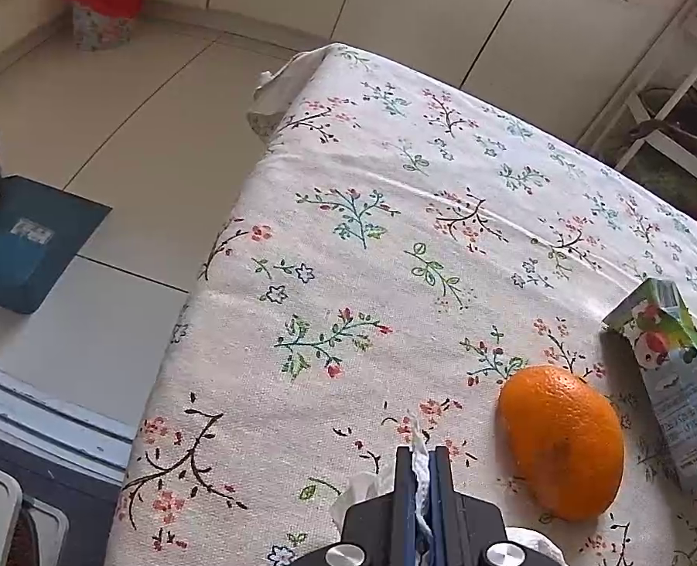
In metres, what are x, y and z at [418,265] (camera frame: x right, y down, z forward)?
(0.036, -0.009, 0.246)

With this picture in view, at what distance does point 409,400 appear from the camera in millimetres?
197

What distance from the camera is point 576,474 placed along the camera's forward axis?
0.172 meters

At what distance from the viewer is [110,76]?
957mm

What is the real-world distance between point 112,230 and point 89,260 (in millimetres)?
70

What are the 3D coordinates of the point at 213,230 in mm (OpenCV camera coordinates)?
(-225, -90, 774)

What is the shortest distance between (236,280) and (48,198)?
710mm

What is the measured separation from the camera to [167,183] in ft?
2.645

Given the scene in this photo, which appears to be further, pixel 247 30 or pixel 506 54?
pixel 247 30

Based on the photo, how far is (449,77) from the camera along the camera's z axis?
1166 mm

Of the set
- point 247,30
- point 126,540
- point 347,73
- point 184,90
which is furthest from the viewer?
point 247,30

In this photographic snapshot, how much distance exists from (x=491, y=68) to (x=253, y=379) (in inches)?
46.39

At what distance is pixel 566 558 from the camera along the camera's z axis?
0.546 ft

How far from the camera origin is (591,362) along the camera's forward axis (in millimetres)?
245

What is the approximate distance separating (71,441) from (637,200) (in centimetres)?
69.6

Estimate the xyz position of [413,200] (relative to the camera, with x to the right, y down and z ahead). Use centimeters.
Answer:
(3.7, -4.9, 27.7)

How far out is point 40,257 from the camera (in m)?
0.580

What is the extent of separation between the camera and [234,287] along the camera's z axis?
0.203 meters

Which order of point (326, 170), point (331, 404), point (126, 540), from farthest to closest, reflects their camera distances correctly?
1. point (326, 170)
2. point (331, 404)
3. point (126, 540)

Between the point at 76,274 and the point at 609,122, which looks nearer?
the point at 76,274

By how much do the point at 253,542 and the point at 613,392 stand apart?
0.686 feet

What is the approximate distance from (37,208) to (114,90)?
0.391 m

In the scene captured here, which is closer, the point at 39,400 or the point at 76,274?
the point at 39,400
